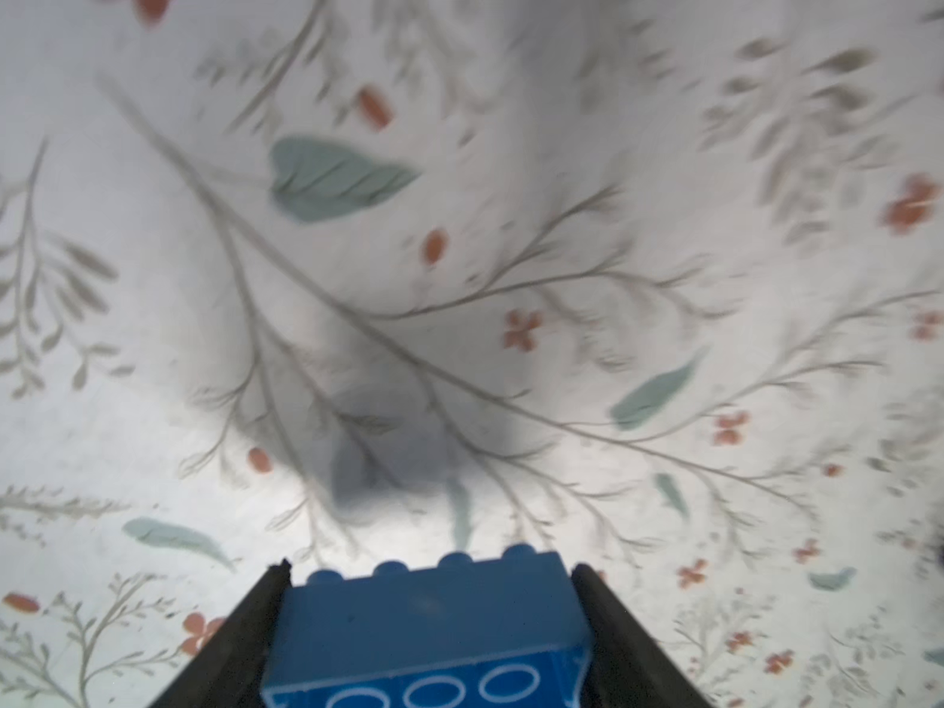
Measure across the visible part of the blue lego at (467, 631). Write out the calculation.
Physical size ≈ 5.8 cm
Edge pixels: (276, 631), (590, 631)
Size in the image = 590 - 276 = 314 px
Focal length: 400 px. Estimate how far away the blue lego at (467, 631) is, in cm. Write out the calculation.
Depth = focal length × physical size / size in the image = 400 × 5.8 / 314 = 7.4 cm
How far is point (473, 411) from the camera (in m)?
0.12
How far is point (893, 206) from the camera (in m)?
0.12
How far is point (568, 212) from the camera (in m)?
0.10
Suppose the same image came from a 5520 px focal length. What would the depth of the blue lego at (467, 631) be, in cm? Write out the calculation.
Depth = focal length × physical size / size in the image = 5520 × 5.8 / 314 = 102.0 cm
